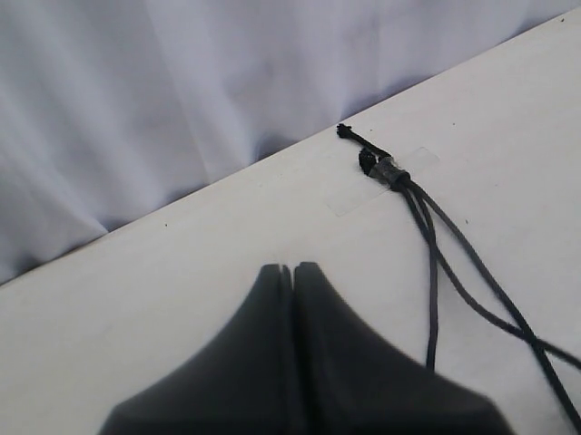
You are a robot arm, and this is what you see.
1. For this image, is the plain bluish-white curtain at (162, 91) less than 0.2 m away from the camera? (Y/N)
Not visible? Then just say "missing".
N
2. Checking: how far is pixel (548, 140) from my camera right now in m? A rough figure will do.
0.52 m
